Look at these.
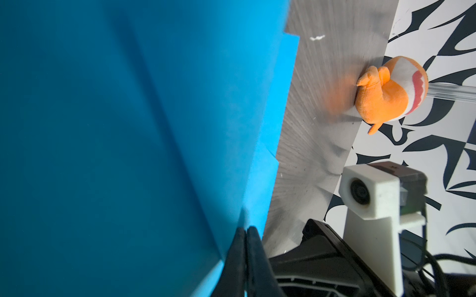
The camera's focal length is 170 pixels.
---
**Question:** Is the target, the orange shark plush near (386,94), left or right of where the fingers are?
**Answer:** right

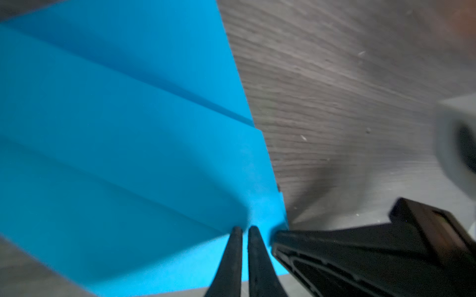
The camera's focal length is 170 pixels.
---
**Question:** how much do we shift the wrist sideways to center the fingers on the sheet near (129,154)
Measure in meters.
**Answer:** 0.044 to the left

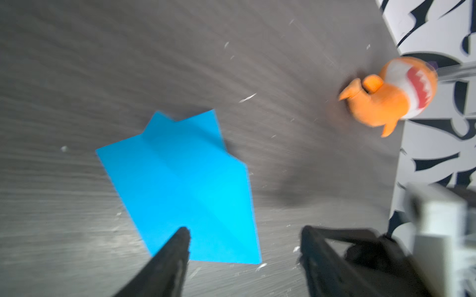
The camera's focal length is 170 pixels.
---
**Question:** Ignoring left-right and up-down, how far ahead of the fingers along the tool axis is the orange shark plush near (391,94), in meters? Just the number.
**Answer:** 0.256

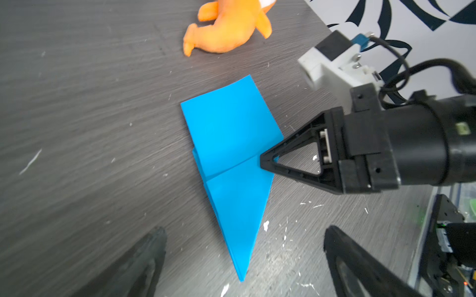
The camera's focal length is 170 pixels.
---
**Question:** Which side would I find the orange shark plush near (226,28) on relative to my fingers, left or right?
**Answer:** left

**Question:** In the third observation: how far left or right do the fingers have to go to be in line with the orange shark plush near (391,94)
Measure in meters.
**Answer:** 0.285 to the right

